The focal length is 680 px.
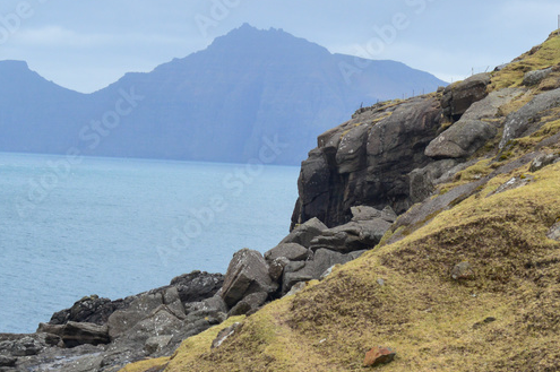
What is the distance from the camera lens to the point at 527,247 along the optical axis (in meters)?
18.3

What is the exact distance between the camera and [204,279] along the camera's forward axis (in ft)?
198

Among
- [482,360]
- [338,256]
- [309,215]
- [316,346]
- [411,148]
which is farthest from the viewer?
[309,215]

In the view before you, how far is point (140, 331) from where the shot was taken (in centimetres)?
4613

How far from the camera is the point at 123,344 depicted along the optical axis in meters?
45.3

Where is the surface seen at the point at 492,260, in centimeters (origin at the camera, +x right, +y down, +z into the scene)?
(593, 208, 1851)

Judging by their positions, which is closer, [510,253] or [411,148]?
[510,253]

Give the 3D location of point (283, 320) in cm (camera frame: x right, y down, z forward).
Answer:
(12, 388, 1948)

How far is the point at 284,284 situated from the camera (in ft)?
137

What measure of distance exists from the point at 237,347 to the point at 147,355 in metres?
23.3

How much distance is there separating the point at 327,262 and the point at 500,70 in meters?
26.8

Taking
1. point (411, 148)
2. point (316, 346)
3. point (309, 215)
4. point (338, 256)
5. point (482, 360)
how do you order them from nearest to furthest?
point (482, 360) → point (316, 346) → point (338, 256) → point (411, 148) → point (309, 215)

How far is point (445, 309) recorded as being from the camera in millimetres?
17646

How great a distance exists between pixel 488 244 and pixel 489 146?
26826 millimetres

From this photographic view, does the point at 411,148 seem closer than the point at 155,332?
No

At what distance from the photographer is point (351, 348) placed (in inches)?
671

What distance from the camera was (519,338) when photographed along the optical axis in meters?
15.2

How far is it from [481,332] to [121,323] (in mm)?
38060

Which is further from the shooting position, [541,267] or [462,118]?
[462,118]

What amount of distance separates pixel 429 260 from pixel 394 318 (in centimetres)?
250

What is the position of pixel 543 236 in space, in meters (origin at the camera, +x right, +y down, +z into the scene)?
(7.35, 1.42, 18.43)

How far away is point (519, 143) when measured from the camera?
37789 mm

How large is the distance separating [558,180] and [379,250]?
6480 mm
